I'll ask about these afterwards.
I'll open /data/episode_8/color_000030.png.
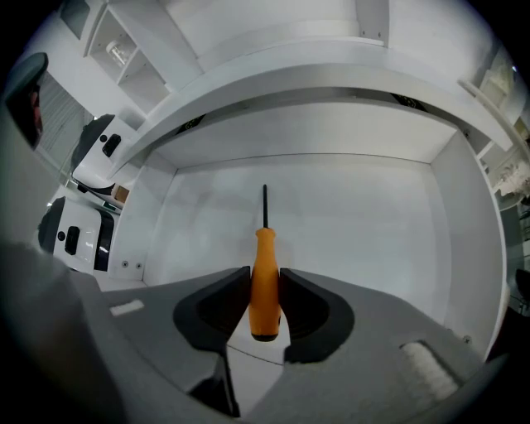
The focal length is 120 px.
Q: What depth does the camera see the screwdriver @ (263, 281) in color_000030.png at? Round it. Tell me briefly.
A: In camera coordinates, the screwdriver @ (263, 281) in color_000030.png has a depth of 0.10m.
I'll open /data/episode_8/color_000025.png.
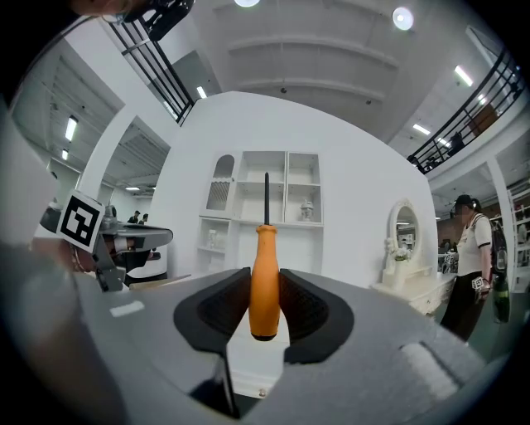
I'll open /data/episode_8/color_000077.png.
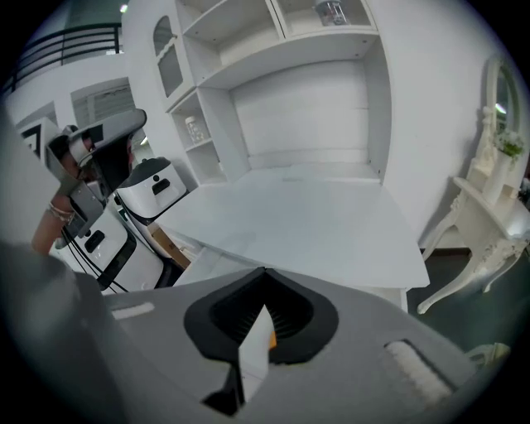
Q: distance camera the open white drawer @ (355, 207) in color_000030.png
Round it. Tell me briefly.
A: The open white drawer @ (355, 207) in color_000030.png lies at roughly 0.14m from the camera.
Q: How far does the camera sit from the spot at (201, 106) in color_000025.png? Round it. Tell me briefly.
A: The spot at (201, 106) in color_000025.png appears at a camera distance of 1.76m.
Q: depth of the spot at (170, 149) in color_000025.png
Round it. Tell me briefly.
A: The estimated depth of the spot at (170, 149) in color_000025.png from the camera is 1.57m.
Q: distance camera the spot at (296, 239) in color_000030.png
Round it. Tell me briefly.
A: Relative to the camera, the spot at (296, 239) in color_000030.png sits at a depth of 0.15m.
